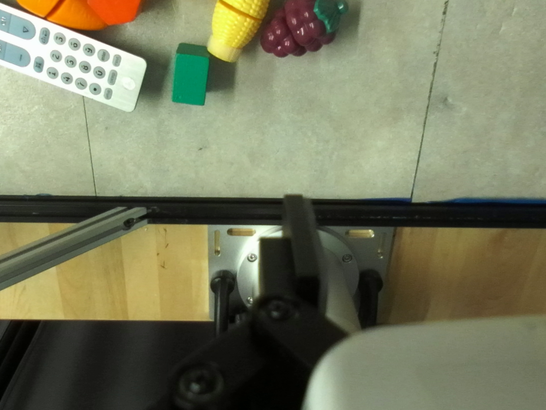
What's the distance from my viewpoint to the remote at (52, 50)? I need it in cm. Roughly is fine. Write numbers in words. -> forty-one centimetres
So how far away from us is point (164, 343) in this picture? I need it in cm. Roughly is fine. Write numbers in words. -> one hundred thirteen centimetres
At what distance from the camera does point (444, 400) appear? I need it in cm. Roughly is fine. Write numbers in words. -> seven centimetres
